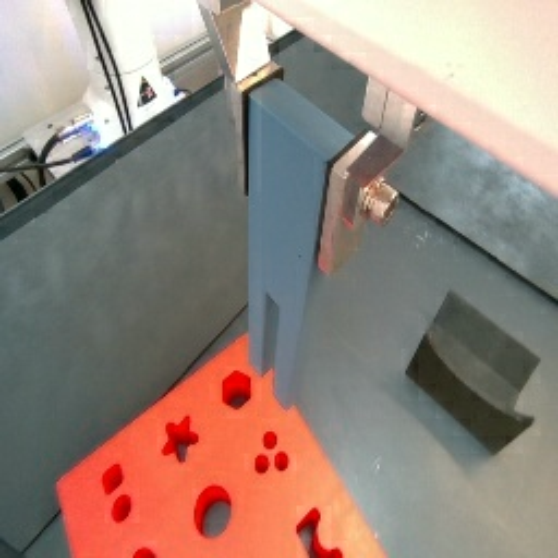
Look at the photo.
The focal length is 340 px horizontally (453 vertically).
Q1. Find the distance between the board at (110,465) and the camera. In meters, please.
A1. 0.342 meters.

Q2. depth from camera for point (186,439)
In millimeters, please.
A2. 371 millimeters.

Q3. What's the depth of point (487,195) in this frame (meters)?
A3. 0.534 meters.

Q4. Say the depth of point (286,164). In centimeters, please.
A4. 12.7 centimeters.

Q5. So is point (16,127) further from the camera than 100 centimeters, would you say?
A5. No.

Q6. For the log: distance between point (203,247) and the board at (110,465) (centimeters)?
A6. 21.8 centimeters.

